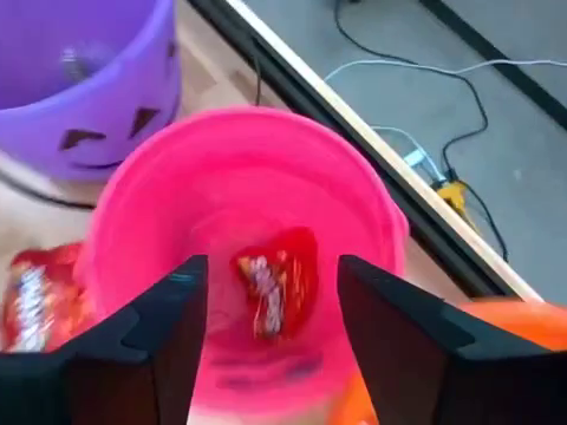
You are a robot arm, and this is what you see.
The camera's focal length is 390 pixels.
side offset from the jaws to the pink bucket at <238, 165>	left: 0.016 m
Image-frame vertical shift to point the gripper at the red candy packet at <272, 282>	down
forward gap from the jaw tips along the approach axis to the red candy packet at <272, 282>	0.136 m
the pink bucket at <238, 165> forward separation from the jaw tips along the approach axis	0.142 m
